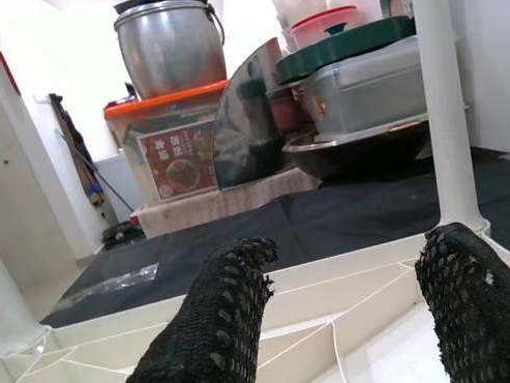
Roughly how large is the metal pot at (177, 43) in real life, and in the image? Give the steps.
Physical size: about 26.1 cm
Edges: (123, 56), (222, 33)
Size in the image = sqrt((222 - 123)^2 + (56 - 33)^2) = 102 px
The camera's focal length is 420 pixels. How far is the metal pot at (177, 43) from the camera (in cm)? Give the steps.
Depth = focal length * physical size / size in the image = 420 * 26.1 / 102 = 107.5 cm
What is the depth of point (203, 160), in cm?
105.4
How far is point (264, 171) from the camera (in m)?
1.075
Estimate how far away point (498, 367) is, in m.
0.066
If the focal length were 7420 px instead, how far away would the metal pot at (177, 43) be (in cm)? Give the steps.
Depth = focal length * physical size / size in the image = 7420 * 26.1 / 102 = 1898.6 cm
